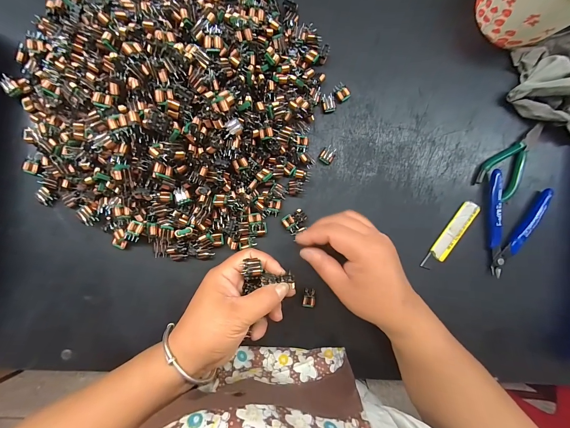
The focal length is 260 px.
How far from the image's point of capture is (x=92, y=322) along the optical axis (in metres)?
0.273

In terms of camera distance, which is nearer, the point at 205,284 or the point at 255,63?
the point at 205,284

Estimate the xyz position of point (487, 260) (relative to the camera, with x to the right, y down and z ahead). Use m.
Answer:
(0.243, 0.056, 0.308)

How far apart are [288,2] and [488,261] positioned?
38.2cm

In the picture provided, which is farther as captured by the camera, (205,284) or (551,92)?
(551,92)

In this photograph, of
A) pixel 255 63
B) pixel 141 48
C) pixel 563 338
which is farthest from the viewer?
pixel 563 338

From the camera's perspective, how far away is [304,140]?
0.296 metres

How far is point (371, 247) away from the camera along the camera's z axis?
0.716ft

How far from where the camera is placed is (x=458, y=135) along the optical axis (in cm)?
31.5

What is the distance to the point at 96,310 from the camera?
27.7cm

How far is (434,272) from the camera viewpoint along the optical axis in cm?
30.7

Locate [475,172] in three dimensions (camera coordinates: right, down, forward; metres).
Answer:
(0.233, -0.050, 0.314)

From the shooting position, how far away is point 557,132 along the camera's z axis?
1.057 feet

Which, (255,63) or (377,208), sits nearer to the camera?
(255,63)

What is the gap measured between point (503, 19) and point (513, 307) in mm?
334

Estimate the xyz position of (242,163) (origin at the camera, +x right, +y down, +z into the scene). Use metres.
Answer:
(-0.041, -0.049, 0.250)

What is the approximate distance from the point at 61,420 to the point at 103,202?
0.615ft

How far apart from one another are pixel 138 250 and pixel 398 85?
362mm

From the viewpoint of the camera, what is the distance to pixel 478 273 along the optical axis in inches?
12.17

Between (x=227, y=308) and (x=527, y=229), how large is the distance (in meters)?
0.353

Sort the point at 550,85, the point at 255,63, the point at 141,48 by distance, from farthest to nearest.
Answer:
the point at 550,85 > the point at 255,63 > the point at 141,48

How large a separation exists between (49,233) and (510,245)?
0.525 metres

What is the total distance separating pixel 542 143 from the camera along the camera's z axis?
0.325 meters
